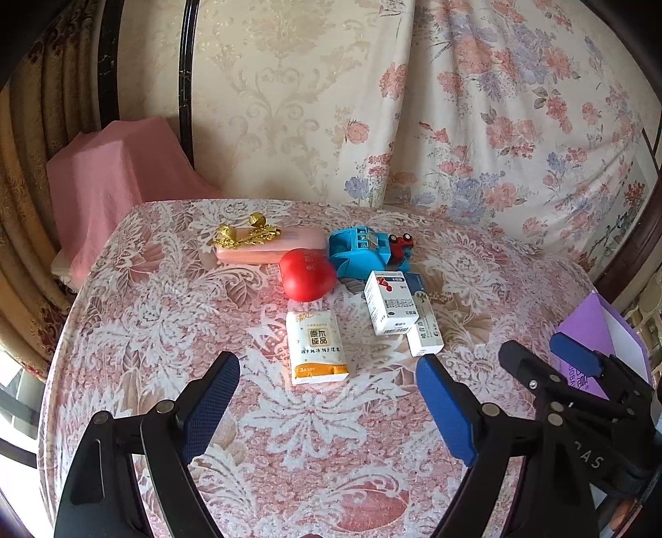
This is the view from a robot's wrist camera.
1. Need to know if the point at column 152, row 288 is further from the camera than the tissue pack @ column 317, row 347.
yes
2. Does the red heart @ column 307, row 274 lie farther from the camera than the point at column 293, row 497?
yes
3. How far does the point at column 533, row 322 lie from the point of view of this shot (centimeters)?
~33.8 centimeters
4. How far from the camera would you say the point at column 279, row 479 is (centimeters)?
~17.5 centimeters
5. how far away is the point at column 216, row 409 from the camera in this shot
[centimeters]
~8.5 centimeters
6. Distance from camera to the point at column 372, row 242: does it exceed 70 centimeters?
no
